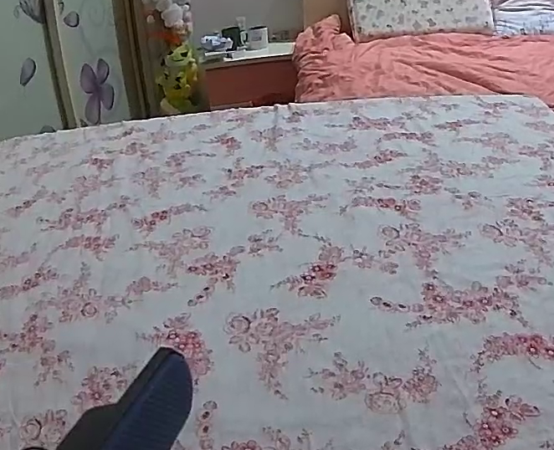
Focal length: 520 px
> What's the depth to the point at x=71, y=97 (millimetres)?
1802 mm
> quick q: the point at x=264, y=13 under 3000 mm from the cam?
yes
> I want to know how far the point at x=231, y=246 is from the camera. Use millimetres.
403 mm
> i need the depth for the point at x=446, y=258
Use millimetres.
352 mm
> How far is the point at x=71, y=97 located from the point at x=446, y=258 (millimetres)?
1783 mm
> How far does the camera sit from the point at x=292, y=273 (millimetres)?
362 mm
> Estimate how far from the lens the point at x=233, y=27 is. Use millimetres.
2353 mm
